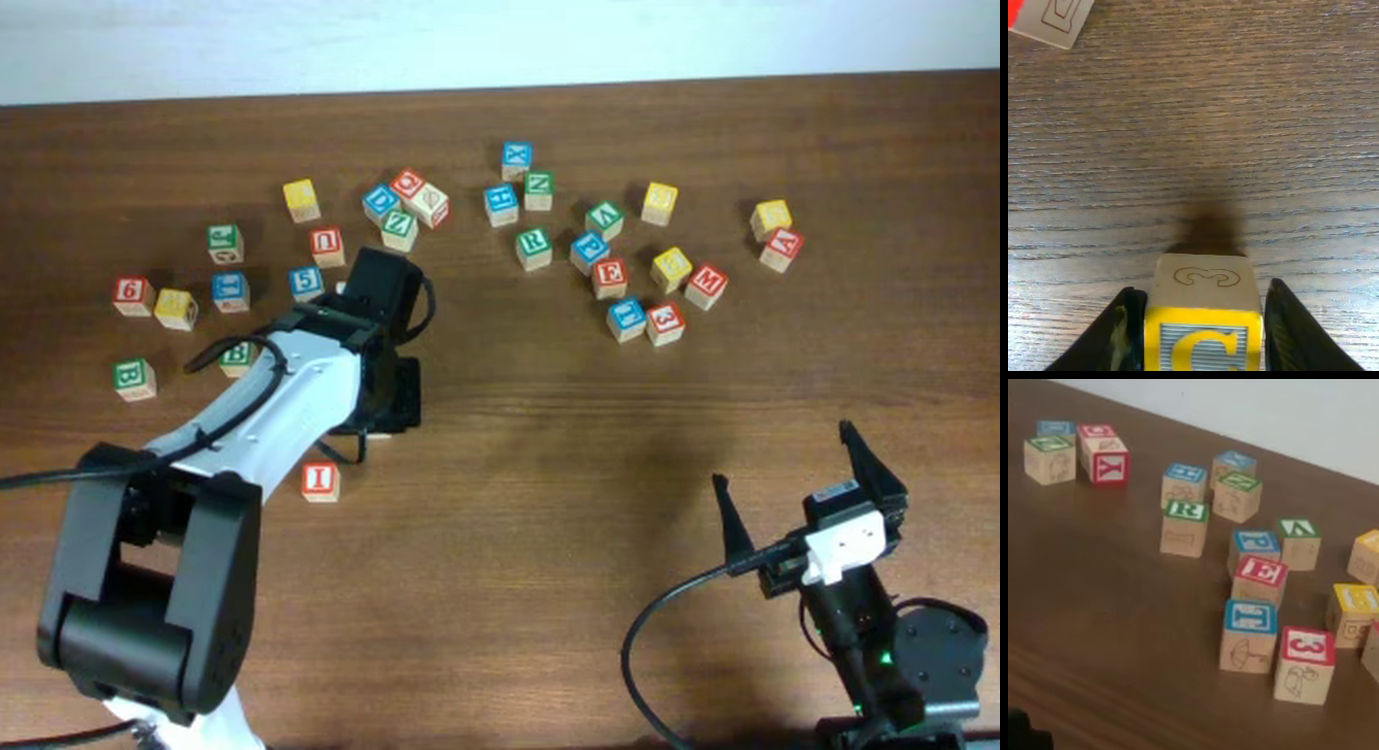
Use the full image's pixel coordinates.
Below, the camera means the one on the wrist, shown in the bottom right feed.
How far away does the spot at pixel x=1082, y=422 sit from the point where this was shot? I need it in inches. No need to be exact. 26 inches
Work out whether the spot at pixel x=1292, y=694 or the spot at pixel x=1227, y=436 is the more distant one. the spot at pixel x=1227, y=436
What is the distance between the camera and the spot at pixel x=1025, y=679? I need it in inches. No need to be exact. 14 inches
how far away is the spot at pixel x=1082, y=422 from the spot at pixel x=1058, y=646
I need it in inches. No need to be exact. 14 inches
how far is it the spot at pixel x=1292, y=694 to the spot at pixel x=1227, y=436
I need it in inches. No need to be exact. 16 inches
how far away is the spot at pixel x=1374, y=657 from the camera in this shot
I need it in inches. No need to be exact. 14 inches
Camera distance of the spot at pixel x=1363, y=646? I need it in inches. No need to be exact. 15 inches
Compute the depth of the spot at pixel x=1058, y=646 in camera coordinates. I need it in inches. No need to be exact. 14 inches
